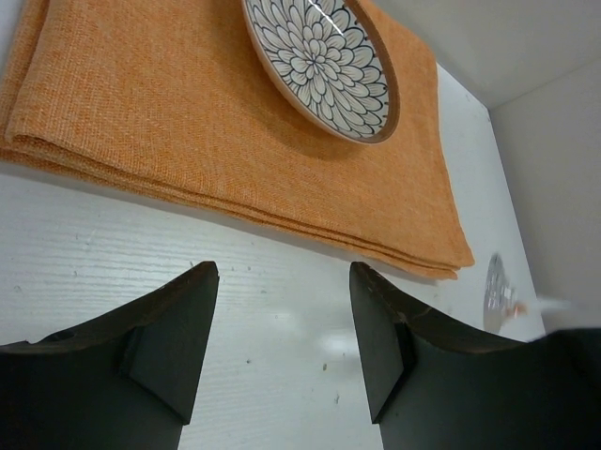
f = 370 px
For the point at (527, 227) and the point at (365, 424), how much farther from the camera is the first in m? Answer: Just about 0.451 m.
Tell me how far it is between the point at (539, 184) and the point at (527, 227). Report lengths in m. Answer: Just about 0.091 m.
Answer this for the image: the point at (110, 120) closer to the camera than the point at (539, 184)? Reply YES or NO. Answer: YES
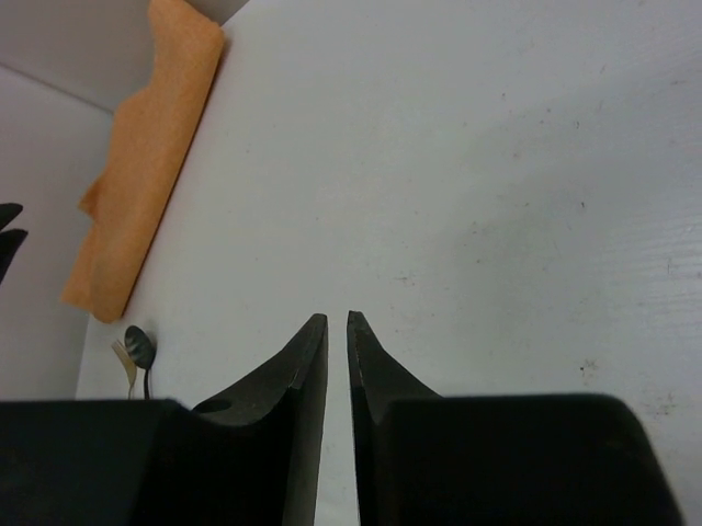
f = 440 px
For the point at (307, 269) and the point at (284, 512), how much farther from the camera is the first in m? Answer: Just about 0.273 m.
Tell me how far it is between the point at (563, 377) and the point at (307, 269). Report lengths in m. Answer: Just about 0.200 m.
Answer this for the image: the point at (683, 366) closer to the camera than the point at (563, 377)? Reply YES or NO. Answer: YES
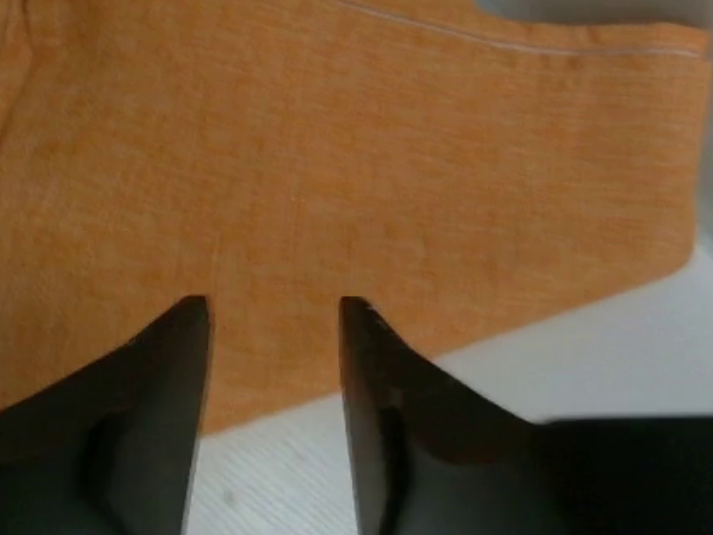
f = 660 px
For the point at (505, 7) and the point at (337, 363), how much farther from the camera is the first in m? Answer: Just about 0.130 m.
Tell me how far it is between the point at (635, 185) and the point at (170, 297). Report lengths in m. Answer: Just about 0.243 m.
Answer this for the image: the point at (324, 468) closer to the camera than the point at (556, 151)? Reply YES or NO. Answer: YES
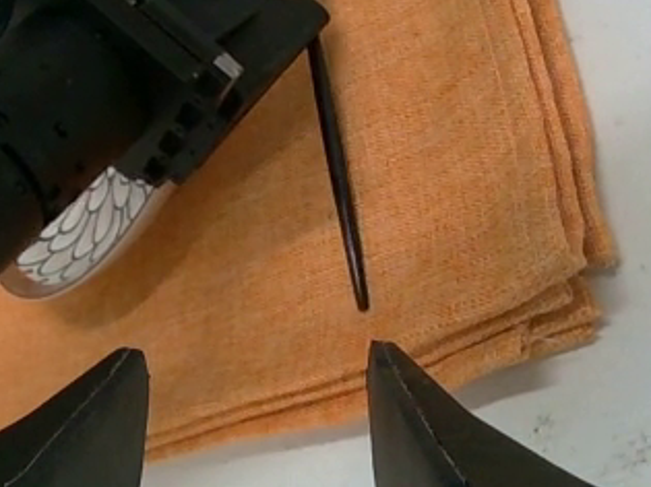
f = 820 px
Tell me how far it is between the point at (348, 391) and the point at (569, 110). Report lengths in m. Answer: Just about 0.124 m.
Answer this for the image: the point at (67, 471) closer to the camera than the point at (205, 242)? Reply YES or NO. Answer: YES
